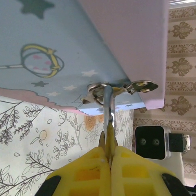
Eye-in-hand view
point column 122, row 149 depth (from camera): 0.086 m
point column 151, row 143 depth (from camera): 0.196 m
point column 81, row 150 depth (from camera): 0.211 m
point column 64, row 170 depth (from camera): 0.069 m
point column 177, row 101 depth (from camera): 0.551 m
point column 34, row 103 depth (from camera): 0.131 m
